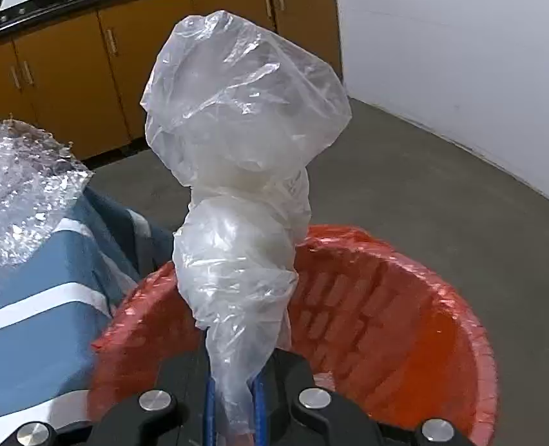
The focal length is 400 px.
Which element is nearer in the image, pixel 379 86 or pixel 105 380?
pixel 105 380

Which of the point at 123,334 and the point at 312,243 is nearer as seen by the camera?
the point at 123,334

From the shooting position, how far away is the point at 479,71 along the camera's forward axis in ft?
4.181

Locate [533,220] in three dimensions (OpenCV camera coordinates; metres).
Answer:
(0.852, -0.008, 1.098)

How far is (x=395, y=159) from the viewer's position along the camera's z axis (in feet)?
4.870

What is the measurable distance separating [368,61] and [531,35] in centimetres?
92.6

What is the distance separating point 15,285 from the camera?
34.0 cm

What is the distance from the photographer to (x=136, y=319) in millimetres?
293

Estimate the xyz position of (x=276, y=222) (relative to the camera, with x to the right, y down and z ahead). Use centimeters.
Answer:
(0.1, 0.0, 10.8)

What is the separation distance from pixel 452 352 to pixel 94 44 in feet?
5.507

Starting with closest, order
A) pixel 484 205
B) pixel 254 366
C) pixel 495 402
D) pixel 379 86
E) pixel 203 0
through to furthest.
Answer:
pixel 254 366
pixel 495 402
pixel 484 205
pixel 203 0
pixel 379 86

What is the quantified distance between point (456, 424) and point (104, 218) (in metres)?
0.543

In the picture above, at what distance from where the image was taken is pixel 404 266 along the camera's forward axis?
1.047 feet

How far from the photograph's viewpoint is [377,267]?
1.101ft

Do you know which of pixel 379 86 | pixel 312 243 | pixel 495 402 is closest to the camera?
pixel 495 402

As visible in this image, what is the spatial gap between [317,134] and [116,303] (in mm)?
353

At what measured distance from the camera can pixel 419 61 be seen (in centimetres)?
153.8

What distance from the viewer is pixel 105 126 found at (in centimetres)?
162.5

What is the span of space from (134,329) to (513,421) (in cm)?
74.7

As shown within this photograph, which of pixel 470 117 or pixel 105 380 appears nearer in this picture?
pixel 105 380

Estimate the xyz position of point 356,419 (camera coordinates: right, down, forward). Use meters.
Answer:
(0.017, 0.039, 0.070)

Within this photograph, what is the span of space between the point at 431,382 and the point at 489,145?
4.486 ft

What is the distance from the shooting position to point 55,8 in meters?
1.262
